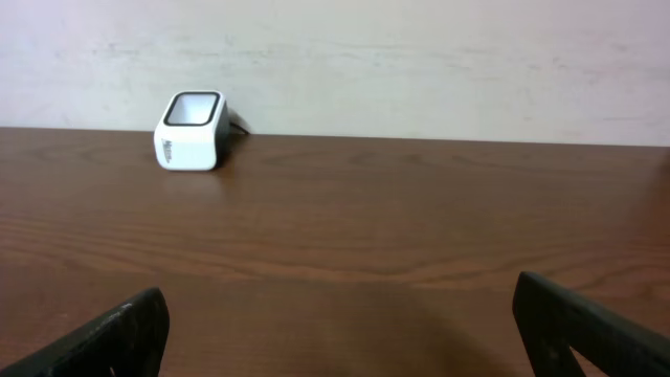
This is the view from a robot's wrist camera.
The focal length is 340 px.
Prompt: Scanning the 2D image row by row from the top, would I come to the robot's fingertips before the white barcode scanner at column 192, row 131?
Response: no

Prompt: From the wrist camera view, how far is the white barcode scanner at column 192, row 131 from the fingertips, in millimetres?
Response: 439 mm

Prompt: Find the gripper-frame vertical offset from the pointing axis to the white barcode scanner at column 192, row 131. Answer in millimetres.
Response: 54 mm down

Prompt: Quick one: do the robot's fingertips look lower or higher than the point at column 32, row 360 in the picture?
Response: higher

